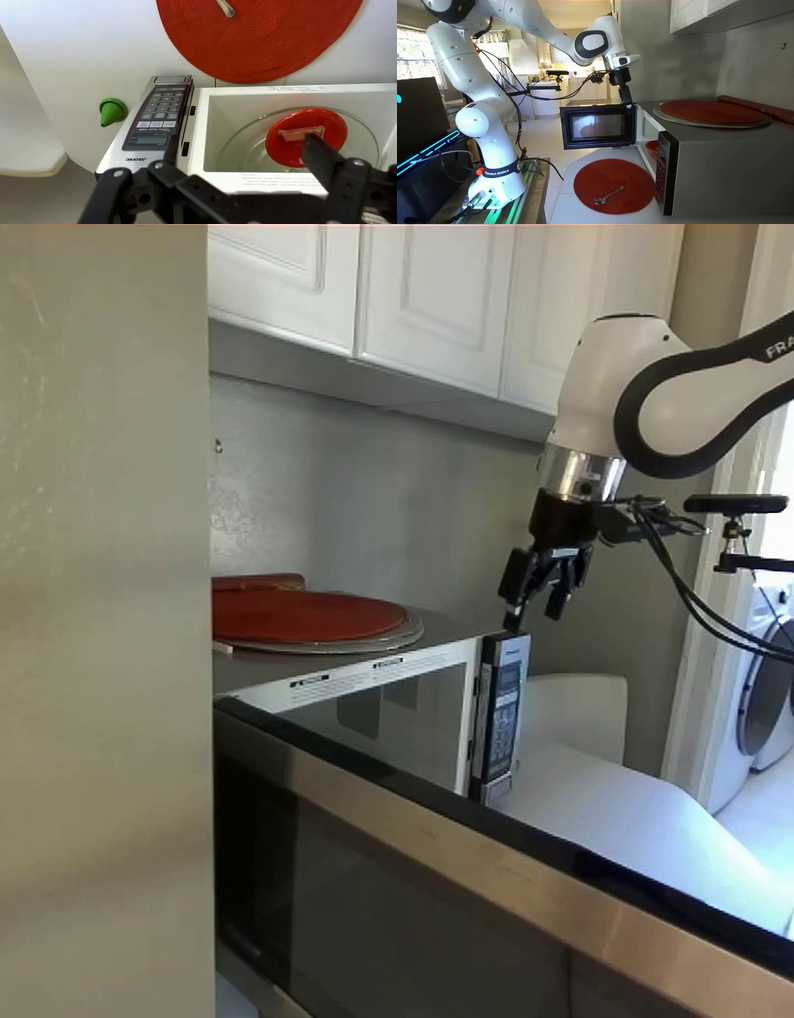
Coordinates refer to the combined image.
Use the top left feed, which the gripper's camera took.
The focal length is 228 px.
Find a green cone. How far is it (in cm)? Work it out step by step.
Location: (112, 113)
Edges: (113, 98), (114, 122)
Apparent span = √((114 - 113)² + (122 - 98)²) = 24 px
True span ≈ 6.2 cm
Distance = focal length · true span / apparent span = 228 · 6.2 / 24 = 58.9 cm
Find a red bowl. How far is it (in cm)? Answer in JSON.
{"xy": [278, 153], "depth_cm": 47.4}
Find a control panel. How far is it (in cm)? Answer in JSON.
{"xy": [161, 108], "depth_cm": 38.0}
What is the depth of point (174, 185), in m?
0.094
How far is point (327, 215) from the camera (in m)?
0.073
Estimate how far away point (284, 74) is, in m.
0.497
